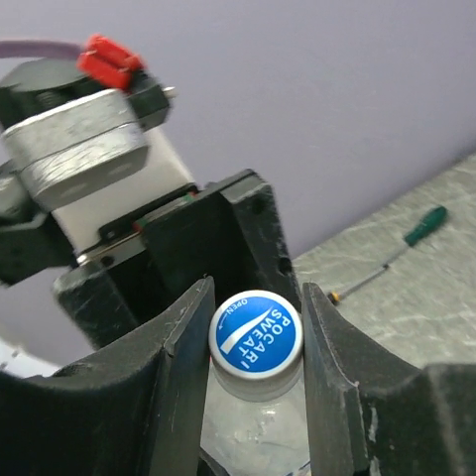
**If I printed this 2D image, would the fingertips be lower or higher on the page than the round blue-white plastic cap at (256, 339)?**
higher

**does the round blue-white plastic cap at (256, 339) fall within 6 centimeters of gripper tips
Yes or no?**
yes

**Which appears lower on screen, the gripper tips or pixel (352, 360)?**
pixel (352, 360)

